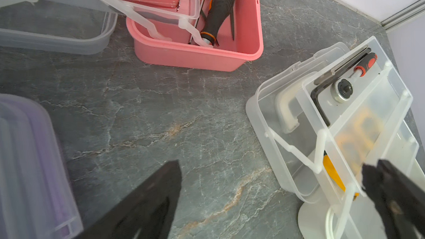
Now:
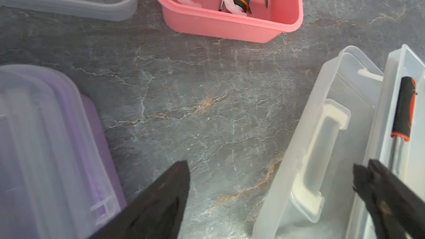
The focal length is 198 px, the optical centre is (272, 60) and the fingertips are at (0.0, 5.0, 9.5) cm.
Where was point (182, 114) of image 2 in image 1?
[149, 141]
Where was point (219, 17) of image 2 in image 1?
[188, 49]
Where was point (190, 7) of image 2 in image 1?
[162, 41]
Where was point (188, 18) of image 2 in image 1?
[159, 51]
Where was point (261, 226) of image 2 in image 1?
out of view
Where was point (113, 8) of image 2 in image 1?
[86, 43]
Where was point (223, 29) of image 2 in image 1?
[191, 59]
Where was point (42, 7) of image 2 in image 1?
[11, 43]
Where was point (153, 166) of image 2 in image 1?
[116, 196]
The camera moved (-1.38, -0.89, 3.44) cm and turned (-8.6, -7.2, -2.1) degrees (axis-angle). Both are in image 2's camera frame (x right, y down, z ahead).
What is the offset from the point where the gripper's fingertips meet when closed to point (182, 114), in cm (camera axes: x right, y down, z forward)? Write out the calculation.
Match in image 1: (149, 141)
Lens distortion: small, but non-square pixels can throw off triangulation
Estimated depth ~ 21.8 cm
Right of the camera ~ -9.9 cm
Down from the camera ~ 5.6 cm
Offset = (right, down, depth) - fingertips = (-9.9, 5.6, 21.8) - (0.0, 5.0, 9.5) = (-9.9, 0.6, 12.3) cm
Between the fingers? no
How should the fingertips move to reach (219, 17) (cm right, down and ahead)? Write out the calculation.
Match in image 1: (188, 49)
Lens distortion: small
With the camera's turn undone = (188, 49) rotated by (8.6, 7.2, 2.1) degrees = (216, 17)
Disparity in x = 216 - 219 = -3 px, too small to triangulate
Estimated depth ~ 18.9 cm
Right of the camera ~ -5.0 cm
Down from the camera ~ -3.9 cm
Offset = (right, down, depth) - fingertips = (-5.0, -3.9, 18.9) - (0.0, 5.0, 9.5) = (-5.0, -8.9, 9.4) cm
Between the fingers? no
